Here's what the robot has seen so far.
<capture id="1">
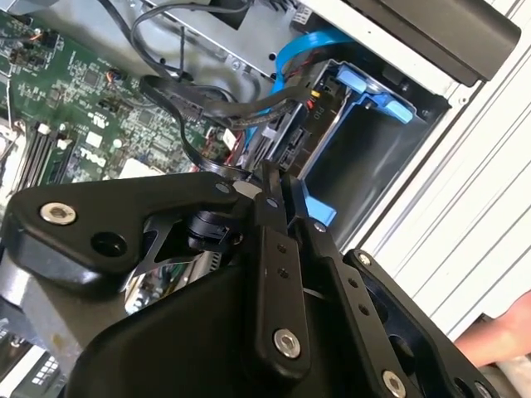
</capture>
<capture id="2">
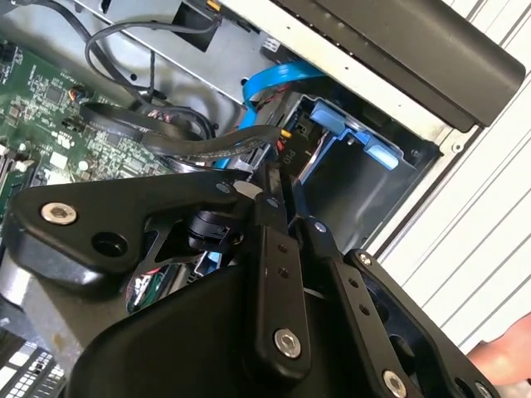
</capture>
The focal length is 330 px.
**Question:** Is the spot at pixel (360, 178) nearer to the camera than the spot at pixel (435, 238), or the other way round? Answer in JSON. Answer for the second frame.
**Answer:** {"result": "spot at pixel (360, 178)"}

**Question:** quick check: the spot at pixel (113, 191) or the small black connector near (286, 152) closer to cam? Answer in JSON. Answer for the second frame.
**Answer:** {"result": "spot at pixel (113, 191)"}

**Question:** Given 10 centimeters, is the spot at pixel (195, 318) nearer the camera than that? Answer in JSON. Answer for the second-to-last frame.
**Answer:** {"result": true}

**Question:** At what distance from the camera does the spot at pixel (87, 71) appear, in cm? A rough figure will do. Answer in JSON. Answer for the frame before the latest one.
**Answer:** {"result_cm": 31}

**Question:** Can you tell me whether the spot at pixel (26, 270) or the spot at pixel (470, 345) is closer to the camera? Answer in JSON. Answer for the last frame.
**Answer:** {"result": "spot at pixel (26, 270)"}

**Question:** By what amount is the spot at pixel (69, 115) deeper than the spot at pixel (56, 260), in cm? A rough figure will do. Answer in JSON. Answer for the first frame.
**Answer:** {"result_cm": 26}

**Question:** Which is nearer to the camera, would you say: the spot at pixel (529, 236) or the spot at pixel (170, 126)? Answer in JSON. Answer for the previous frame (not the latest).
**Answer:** {"result": "spot at pixel (170, 126)"}

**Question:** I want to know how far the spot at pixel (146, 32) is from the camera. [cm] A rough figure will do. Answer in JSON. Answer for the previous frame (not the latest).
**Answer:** {"result_cm": 31}

